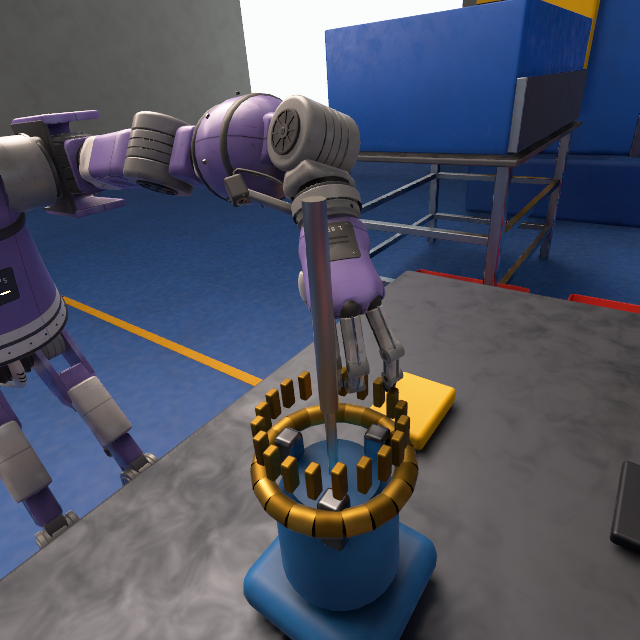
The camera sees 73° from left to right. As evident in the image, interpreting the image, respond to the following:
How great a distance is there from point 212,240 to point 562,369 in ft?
12.82

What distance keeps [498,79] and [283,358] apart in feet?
5.27

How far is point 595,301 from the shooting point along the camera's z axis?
2068 mm

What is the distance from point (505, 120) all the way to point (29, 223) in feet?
18.81

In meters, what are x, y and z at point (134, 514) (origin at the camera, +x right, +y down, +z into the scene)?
(-0.246, 0.258, 0.576)

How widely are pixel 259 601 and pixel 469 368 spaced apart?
1.777ft

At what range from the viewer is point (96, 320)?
290.0 centimetres

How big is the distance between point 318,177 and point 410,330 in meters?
0.61

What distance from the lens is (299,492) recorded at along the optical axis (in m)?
0.38

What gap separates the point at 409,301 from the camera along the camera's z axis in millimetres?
1065

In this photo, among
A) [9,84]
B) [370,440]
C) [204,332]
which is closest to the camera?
[370,440]

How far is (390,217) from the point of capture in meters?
4.56

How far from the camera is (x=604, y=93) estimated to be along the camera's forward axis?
3.64 meters

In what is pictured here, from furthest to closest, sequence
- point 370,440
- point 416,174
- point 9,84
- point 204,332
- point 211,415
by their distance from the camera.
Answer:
point 9,84 > point 416,174 > point 204,332 > point 211,415 > point 370,440

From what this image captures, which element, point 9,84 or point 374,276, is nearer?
point 374,276

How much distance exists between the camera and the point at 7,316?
81.7 centimetres

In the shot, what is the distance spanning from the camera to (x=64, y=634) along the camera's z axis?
1.481ft

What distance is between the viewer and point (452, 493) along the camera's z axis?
570 mm

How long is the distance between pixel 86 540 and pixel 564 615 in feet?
1.81

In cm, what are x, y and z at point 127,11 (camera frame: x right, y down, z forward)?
(-414.9, -664.9, 934.4)

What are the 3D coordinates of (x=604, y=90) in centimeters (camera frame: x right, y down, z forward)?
(238.4, -192.3, 363.3)

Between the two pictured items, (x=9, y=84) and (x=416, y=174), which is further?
(x=9, y=84)

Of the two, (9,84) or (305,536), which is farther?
(9,84)
